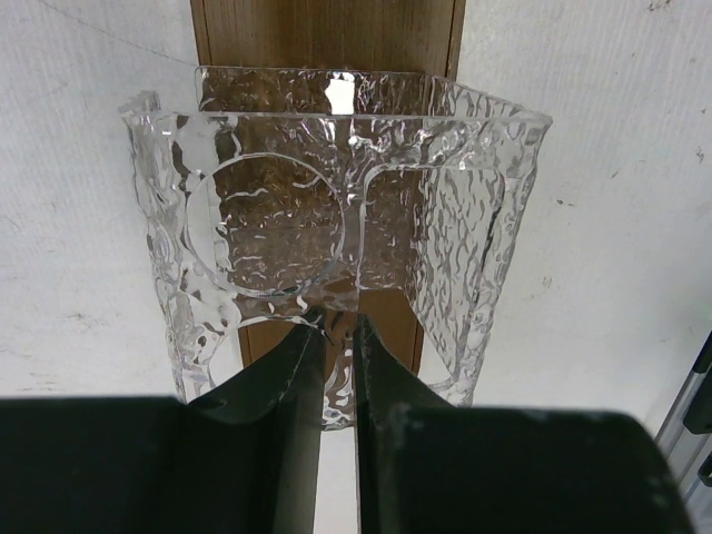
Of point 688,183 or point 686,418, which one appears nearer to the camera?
point 688,183

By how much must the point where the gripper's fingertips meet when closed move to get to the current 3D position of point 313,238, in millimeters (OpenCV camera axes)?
(-11, -30, 24)

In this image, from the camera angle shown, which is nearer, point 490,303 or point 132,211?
point 490,303

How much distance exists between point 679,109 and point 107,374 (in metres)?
0.35

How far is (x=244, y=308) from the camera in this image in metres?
0.14

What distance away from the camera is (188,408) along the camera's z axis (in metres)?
0.04

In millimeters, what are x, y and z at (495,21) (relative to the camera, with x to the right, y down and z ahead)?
(63, -111, 192)

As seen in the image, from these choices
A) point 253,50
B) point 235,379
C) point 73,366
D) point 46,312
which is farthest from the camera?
point 73,366

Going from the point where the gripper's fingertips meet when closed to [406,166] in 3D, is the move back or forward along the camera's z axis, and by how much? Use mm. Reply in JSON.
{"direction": "back", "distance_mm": 38}

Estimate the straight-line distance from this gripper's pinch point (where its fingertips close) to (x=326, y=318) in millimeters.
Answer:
13

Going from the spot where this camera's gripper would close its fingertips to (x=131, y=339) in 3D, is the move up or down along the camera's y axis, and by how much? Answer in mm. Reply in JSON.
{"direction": "down", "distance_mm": 23}

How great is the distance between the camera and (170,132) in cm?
9.5

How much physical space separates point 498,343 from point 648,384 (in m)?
0.14

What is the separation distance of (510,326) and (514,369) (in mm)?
41

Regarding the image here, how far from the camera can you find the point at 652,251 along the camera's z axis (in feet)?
0.88

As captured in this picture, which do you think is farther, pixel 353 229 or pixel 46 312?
pixel 46 312

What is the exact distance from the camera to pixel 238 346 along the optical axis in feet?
0.86

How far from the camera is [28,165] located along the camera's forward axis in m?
0.20

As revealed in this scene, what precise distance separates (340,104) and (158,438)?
0.16 meters

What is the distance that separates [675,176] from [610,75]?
0.257 feet

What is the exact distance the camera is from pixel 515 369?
0.31m

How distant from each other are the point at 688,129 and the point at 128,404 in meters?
0.29

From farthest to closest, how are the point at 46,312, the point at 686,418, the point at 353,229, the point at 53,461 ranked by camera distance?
the point at 686,418, the point at 46,312, the point at 353,229, the point at 53,461

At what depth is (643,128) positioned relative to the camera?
0.23 meters

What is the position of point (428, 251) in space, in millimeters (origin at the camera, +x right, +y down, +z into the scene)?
(31, -8, 180)

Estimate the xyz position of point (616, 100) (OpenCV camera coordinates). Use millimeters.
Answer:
(132, -86, 217)

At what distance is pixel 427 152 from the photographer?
10.9cm
